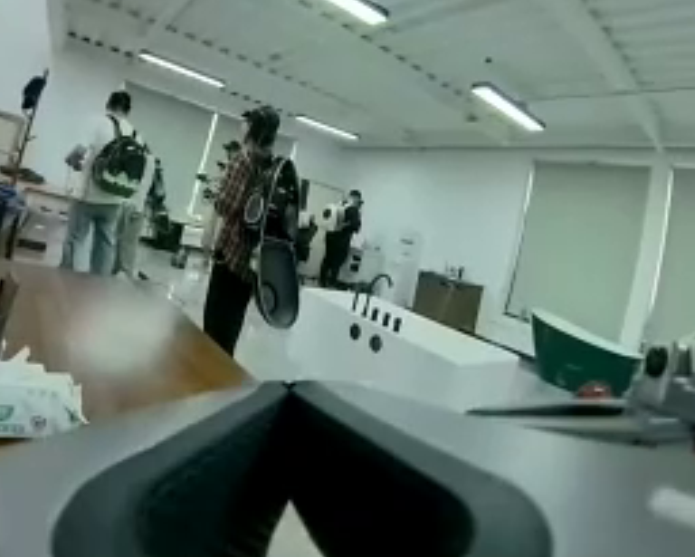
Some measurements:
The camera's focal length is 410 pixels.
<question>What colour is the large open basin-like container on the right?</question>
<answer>Dark green outside, white rim</answer>
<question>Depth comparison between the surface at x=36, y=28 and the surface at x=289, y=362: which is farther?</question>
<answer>surface at x=36, y=28</answer>
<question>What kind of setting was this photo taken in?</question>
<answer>It was taken indoors, in a large white-walled room with long ceiling lights and covered windows.</answer>
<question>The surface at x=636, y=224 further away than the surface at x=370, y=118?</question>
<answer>no</answer>
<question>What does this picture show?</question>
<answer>Several people wearing backpacks stand in a bright white room with counters and tables, seen from above a dark gripper at the bottom of the view.</answer>
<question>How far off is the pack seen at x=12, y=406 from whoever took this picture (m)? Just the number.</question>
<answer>0.42</answer>
